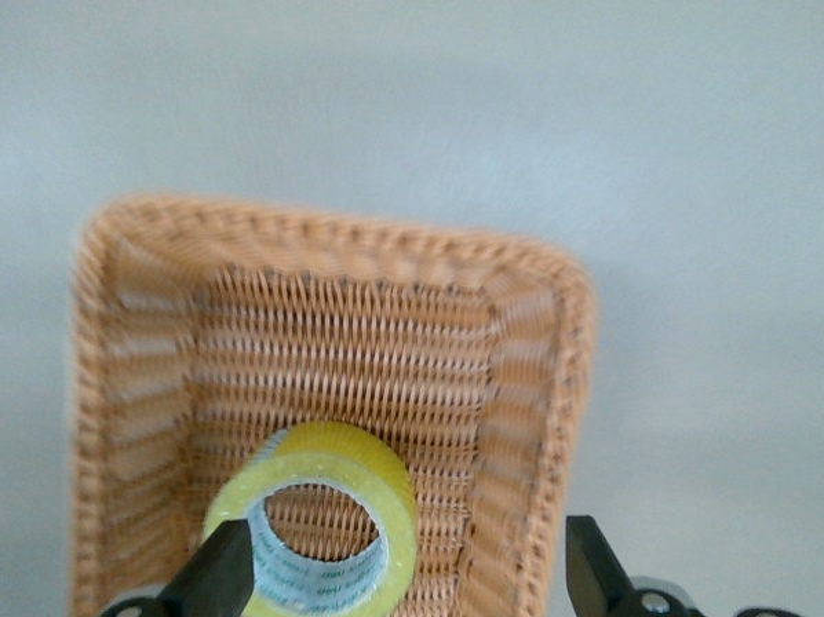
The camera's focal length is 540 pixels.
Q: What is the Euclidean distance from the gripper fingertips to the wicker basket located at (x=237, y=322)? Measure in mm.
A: 182 mm
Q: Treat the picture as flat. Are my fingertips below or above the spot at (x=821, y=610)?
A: above
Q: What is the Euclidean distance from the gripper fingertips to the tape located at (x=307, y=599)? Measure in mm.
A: 165 mm
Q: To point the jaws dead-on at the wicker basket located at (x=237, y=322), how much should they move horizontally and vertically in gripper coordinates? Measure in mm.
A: left 104 mm; up 49 mm
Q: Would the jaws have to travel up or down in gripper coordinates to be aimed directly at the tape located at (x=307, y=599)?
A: down
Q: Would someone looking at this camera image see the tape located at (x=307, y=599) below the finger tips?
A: yes
